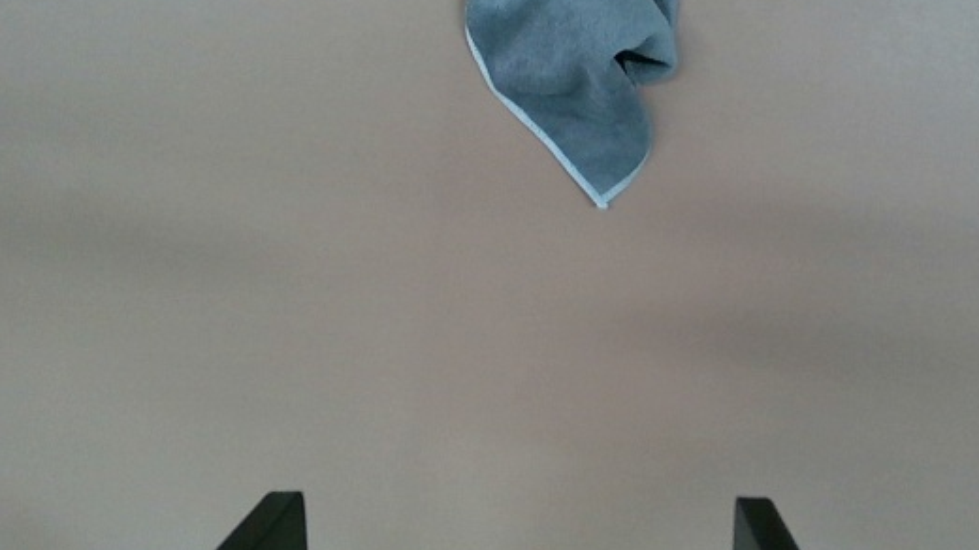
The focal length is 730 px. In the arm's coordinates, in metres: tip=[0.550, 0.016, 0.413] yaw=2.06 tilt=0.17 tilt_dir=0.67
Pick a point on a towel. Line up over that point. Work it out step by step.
Towel: at (567, 17)
Going straight down, the gripper lands at: (538, 171)
Gap right in the image: about 0.023 m
Gap up in the image: about 0.113 m
Image right, in the arm's axes = (cos(yaw), sin(yaw)) = (cos(2.06), sin(2.06)) = (-0.470, 0.883)
Image up, in the arm's axes = (-sin(yaw), cos(yaw)) = (-0.883, -0.470)
Move = gap right * image right + gap up * image up = 0.023 * (-0.470, 0.883) + 0.113 * (-0.883, -0.470) = (-0.111, -0.033) m
Goal = tip + move = (0.550, 0.016) + (-0.111, -0.033) = (0.439, -0.017) m
Distance to move = sqrt((-0.111)^2 + (-0.033)^2) = 0.116 m
Already lined up (within 0.02 m)? 0.116 >= 0.02, so no
